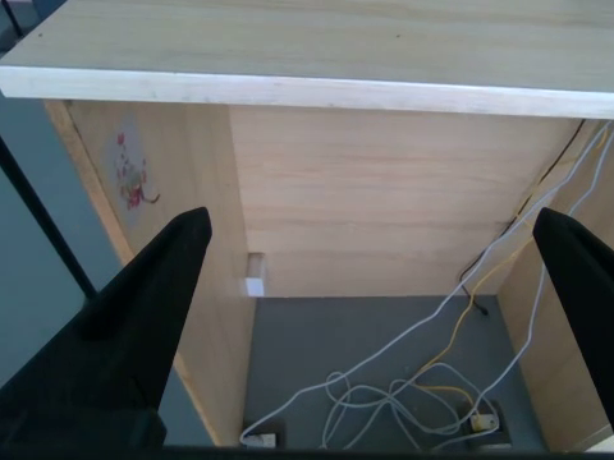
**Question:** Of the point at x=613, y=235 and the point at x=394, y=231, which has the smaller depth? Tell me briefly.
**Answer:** Should be the point at x=613, y=235.

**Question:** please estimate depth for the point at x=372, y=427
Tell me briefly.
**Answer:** Maybe 1045 mm.

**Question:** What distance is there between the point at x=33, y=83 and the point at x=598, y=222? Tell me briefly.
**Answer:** About 961 mm.

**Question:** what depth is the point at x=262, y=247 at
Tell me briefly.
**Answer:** About 1112 mm.

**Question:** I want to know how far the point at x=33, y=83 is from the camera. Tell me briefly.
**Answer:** About 238 mm from the camera.

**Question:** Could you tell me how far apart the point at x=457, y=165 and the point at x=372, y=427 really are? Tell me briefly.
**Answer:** Around 670 mm.

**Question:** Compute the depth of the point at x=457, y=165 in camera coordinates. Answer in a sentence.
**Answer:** It's about 924 mm away.

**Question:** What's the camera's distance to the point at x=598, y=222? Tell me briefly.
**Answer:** Maybe 838 mm.

